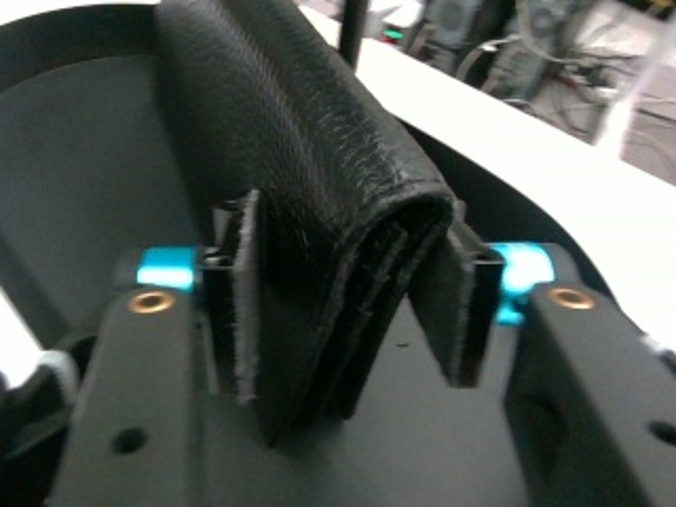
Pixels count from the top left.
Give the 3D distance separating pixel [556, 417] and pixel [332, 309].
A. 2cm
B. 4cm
B
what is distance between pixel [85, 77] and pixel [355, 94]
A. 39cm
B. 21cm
B
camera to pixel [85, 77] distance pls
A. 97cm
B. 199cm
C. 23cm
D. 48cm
C
